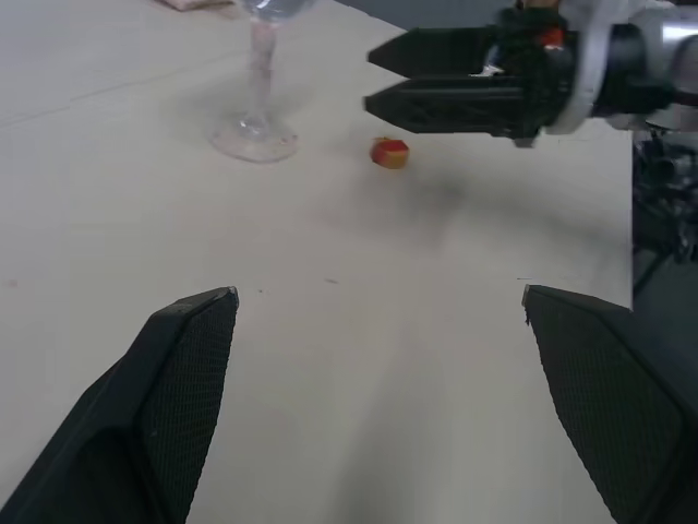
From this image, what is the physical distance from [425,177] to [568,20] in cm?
14.0

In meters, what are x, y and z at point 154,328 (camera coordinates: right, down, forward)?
(-0.033, 0.011, 0.073)

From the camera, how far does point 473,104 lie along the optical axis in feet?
0.664

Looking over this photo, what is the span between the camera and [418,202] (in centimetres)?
30.4

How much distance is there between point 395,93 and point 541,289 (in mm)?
136

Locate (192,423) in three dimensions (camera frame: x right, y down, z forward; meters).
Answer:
(-0.027, 0.027, 0.073)

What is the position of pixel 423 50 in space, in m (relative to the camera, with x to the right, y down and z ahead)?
(0.047, -0.133, 0.265)

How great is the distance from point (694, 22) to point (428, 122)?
0.143m

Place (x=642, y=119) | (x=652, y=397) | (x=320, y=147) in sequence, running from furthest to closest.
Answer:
(x=320, y=147), (x=642, y=119), (x=652, y=397)

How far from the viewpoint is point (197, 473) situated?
0.075m

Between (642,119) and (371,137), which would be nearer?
(642,119)

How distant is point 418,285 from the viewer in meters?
0.242

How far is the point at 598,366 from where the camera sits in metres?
0.074

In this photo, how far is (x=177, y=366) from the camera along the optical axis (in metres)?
0.068

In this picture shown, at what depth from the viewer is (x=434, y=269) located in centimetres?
25.7

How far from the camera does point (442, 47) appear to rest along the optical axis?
0.862 ft

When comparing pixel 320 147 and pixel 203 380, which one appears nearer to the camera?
pixel 203 380

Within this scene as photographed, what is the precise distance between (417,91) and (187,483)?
18.3 cm

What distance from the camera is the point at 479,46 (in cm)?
25.7

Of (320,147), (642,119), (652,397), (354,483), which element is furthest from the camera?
(320,147)

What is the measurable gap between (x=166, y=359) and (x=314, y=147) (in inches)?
10.81

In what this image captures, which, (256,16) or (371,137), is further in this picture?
(371,137)

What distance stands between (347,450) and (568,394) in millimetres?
105
